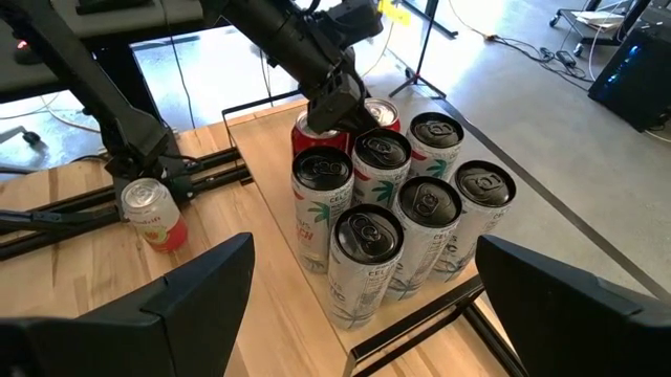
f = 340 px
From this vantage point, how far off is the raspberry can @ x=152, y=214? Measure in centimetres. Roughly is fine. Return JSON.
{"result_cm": 48}
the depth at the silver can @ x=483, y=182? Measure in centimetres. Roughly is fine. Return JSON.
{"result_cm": 30}
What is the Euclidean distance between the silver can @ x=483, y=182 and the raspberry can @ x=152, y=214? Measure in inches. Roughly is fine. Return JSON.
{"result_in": 17}
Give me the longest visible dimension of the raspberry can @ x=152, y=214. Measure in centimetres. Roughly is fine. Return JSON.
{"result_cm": 13}
